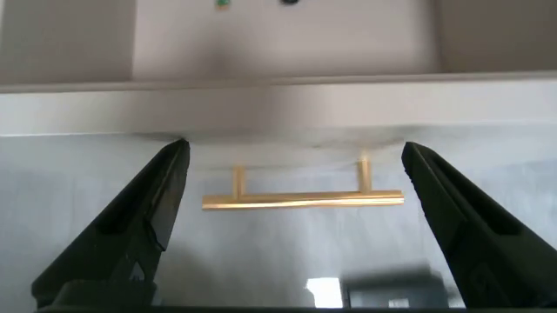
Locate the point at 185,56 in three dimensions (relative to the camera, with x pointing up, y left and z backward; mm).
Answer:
(109, 99, -310)

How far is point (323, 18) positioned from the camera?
12.29 inches

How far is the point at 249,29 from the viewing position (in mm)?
312

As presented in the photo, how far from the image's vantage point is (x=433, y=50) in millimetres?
307

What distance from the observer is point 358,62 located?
0.307 metres

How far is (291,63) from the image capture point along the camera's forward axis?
0.308 m

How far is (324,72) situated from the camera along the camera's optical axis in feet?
1.008

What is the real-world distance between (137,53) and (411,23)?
0.299m

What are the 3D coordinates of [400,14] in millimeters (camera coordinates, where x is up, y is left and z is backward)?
(155, -137, -309)

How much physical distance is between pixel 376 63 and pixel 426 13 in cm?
7.8

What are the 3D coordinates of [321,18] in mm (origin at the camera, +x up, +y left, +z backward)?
(151, -50, -312)

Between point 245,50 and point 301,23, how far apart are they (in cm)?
6.9

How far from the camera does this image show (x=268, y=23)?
1.026 feet

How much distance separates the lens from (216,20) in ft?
1.030

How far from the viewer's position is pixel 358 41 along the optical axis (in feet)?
1.012

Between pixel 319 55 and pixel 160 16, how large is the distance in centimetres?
18.2
